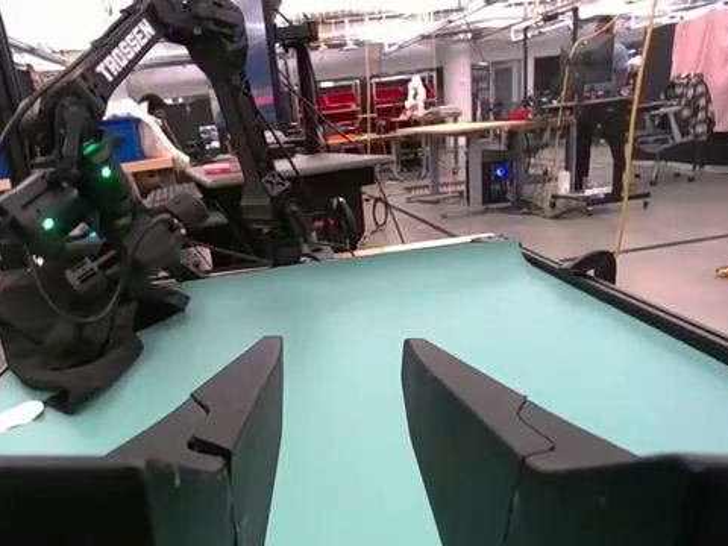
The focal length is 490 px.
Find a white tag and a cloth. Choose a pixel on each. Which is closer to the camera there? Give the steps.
White tag: at (21, 414), depth: about 44.4 cm
Cloth: at (689, 93), depth: about 410.3 cm
Comparison: 44.4 < 410.3
Answer: white tag
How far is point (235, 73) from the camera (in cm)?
65.1
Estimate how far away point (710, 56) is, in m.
4.01
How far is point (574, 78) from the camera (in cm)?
406.1
